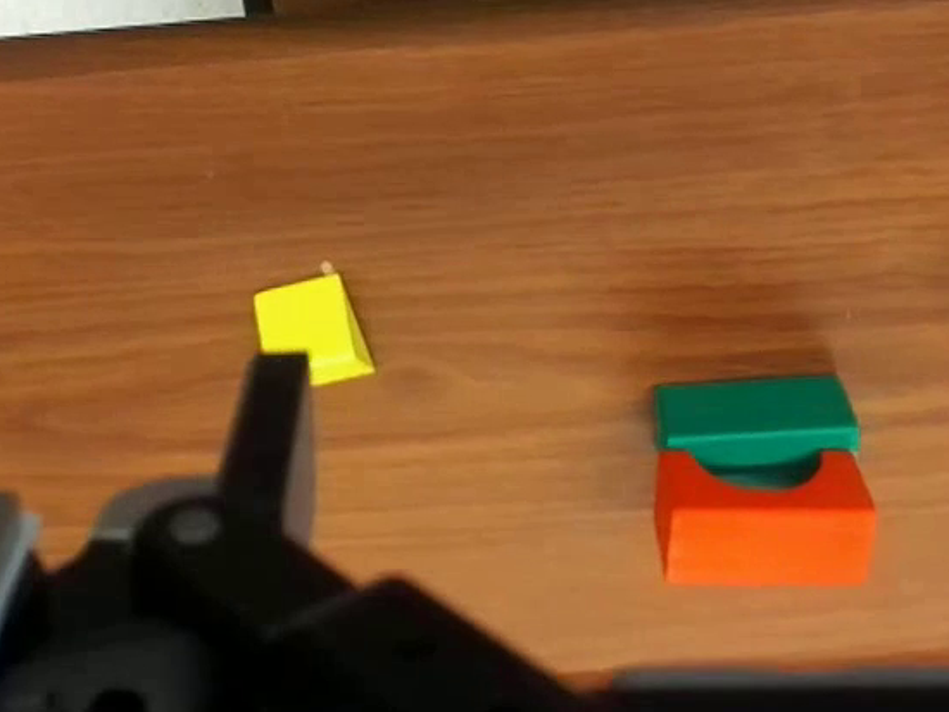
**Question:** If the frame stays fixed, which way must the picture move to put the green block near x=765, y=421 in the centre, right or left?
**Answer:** left

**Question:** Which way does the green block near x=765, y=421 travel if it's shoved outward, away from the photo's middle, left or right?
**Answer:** right

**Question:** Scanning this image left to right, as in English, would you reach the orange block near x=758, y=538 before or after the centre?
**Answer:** after

